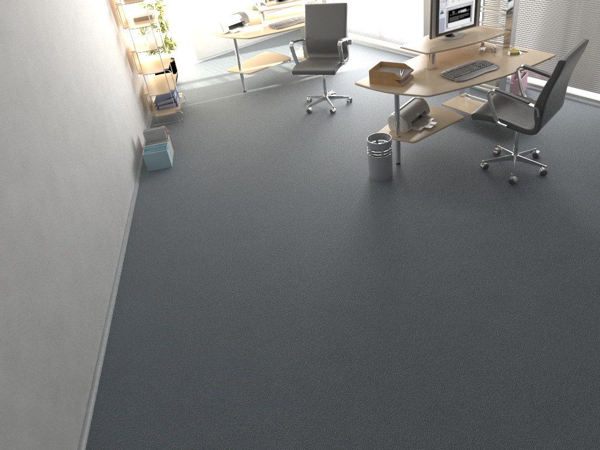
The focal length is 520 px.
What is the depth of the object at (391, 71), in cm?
442.3
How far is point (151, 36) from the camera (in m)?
5.854
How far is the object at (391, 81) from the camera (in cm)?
445.5
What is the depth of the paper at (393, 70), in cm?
443.2
